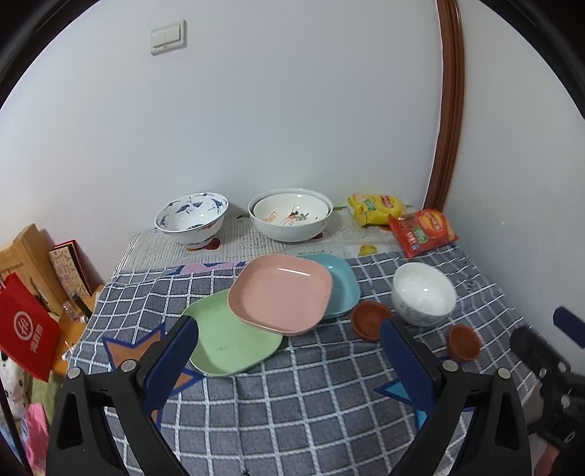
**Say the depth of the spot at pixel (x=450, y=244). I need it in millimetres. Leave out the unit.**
496

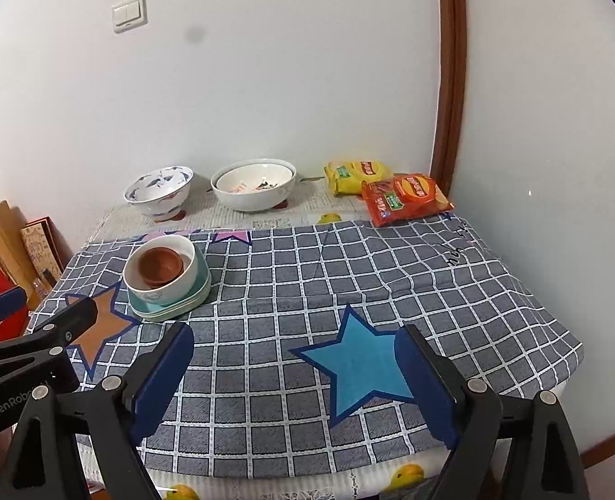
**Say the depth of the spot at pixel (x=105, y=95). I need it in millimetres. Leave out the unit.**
498

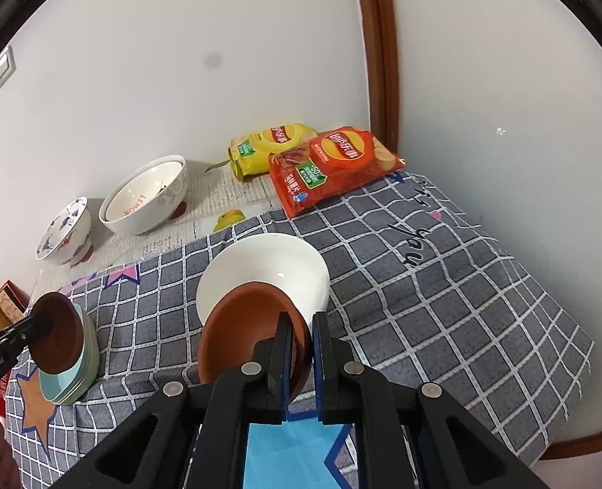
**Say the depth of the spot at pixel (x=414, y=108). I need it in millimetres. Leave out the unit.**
445

